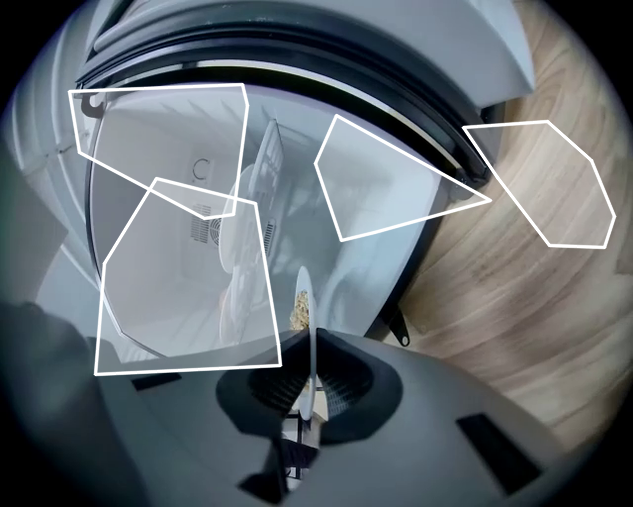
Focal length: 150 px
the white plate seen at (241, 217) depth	0.14 metres
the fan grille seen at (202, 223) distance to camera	0.29 metres
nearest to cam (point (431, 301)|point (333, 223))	point (431, 301)
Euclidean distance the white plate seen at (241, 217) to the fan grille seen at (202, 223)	0.25 metres
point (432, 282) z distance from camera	0.16 metres
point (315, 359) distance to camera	0.10 metres
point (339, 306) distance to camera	0.26 metres
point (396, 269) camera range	0.16 metres
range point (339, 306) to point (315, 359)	0.17 metres
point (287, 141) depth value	0.16 metres
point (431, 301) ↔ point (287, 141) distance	0.26 metres
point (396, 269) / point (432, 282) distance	0.06 metres
